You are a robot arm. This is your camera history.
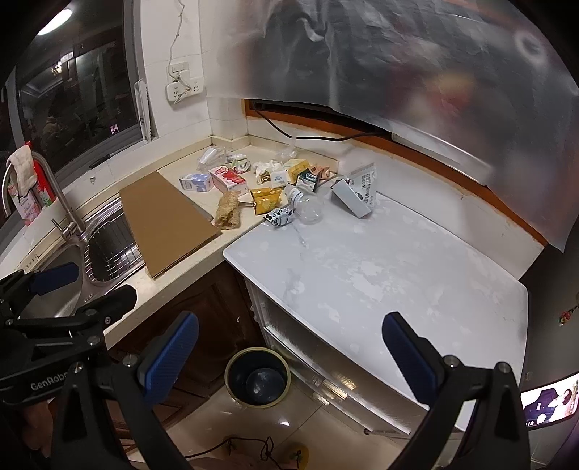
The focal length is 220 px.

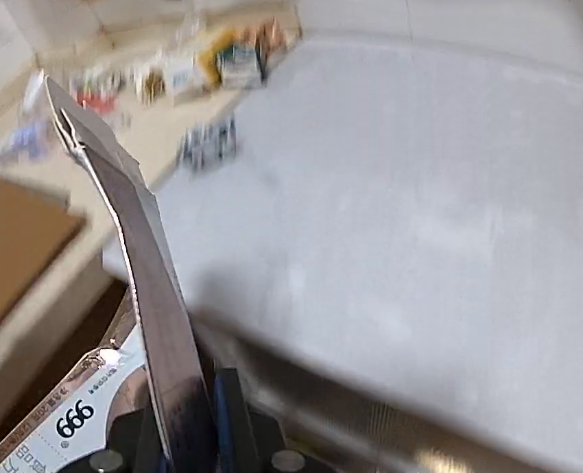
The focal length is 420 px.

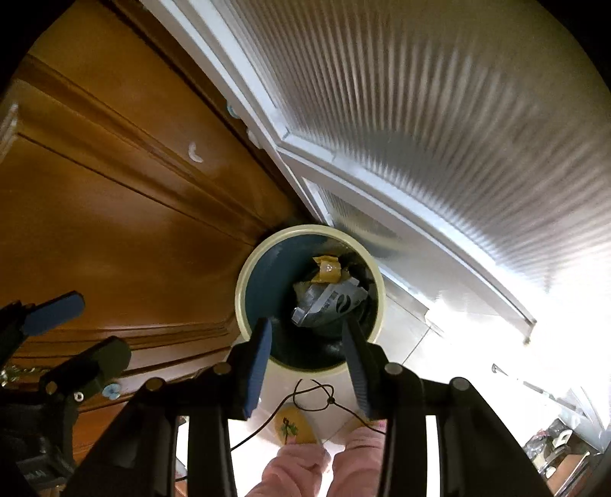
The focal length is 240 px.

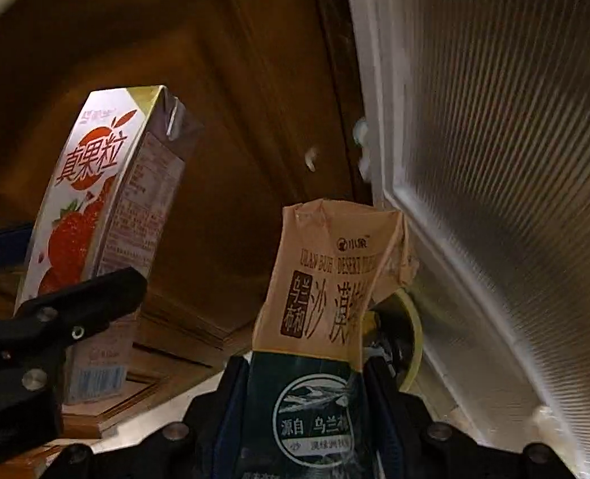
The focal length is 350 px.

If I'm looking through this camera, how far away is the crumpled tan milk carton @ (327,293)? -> 110 millimetres
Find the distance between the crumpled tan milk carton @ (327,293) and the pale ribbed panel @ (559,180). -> 121 millimetres
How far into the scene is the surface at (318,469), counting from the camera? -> 83 millimetres
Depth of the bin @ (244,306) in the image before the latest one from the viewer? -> 372 millimetres
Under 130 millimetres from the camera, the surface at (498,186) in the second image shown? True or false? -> false
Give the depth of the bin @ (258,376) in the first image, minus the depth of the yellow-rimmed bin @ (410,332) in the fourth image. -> 417 millimetres
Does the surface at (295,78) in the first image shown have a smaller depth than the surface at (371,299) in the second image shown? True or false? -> false
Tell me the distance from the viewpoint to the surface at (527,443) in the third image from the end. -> 171 millimetres
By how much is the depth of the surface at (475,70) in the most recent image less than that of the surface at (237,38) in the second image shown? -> 318 millimetres
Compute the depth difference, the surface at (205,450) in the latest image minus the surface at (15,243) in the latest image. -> -53 millimetres
